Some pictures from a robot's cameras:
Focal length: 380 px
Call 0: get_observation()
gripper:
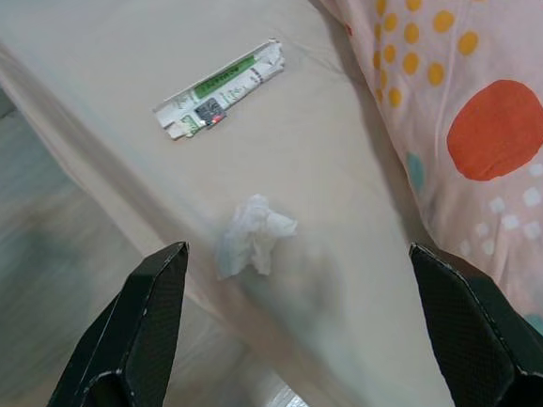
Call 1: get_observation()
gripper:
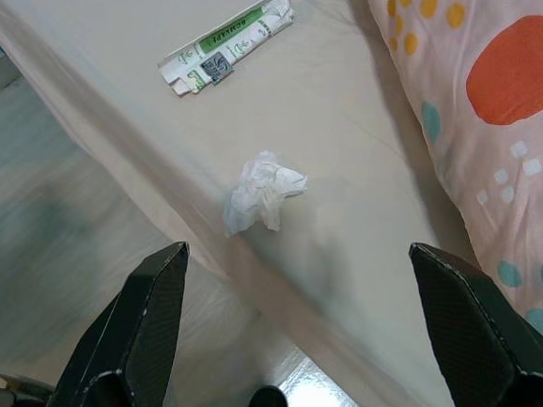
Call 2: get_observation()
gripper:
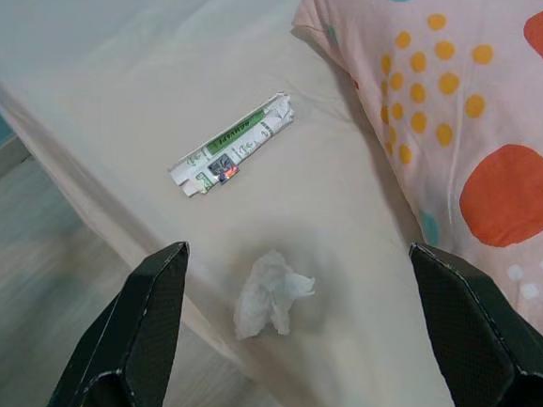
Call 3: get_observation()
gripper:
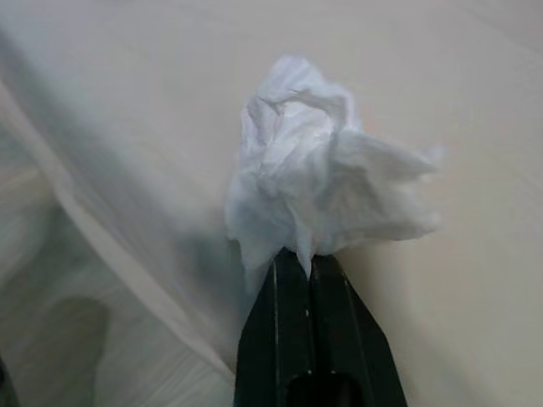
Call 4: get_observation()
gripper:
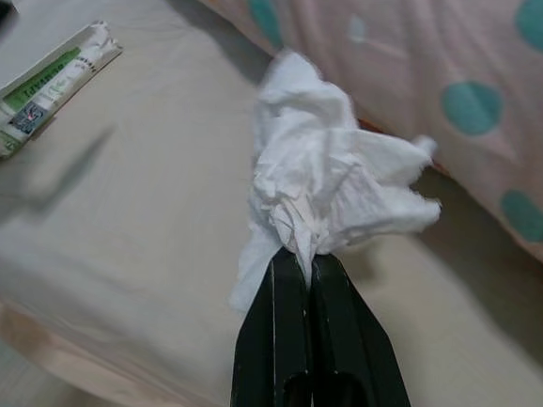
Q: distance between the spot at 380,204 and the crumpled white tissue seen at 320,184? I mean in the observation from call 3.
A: 1.4 cm
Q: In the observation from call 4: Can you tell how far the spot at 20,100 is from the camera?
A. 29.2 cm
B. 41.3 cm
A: A. 29.2 cm
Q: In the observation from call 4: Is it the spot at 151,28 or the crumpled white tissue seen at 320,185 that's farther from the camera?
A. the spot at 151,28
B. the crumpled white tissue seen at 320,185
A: A. the spot at 151,28
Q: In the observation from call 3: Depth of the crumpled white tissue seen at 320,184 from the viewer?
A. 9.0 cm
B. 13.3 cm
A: A. 9.0 cm
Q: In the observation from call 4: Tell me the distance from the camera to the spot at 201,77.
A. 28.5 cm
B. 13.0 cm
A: A. 28.5 cm
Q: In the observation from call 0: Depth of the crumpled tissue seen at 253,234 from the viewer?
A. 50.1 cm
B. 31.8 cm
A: B. 31.8 cm
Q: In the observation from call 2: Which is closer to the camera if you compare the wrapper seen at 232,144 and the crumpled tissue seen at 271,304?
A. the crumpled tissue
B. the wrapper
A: A. the crumpled tissue
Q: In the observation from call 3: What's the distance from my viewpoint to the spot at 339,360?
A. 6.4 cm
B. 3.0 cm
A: A. 6.4 cm
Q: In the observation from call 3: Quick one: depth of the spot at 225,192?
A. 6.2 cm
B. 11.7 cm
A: B. 11.7 cm
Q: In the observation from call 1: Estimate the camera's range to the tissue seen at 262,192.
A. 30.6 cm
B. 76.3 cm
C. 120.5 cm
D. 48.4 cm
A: A. 30.6 cm
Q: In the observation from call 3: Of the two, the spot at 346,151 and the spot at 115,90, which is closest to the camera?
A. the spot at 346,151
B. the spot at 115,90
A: A. the spot at 346,151
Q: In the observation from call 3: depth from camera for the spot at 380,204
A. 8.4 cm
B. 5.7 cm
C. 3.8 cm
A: A. 8.4 cm
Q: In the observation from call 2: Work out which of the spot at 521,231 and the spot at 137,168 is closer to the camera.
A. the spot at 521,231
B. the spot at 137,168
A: A. the spot at 521,231
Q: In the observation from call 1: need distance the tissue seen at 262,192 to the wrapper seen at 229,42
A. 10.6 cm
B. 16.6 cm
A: B. 16.6 cm
